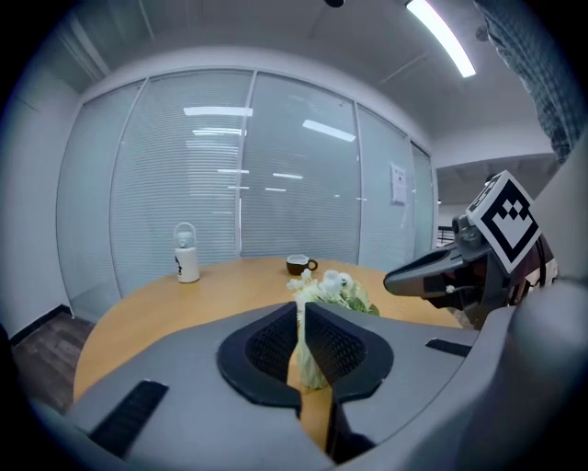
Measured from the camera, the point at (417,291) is 13.0 cm away.
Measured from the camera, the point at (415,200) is 157.4 cm away.
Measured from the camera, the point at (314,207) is 106.5 cm away.
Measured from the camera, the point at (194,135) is 71.0 cm away.
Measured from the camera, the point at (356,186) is 118.8 cm away.
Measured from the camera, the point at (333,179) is 110.0 cm away.
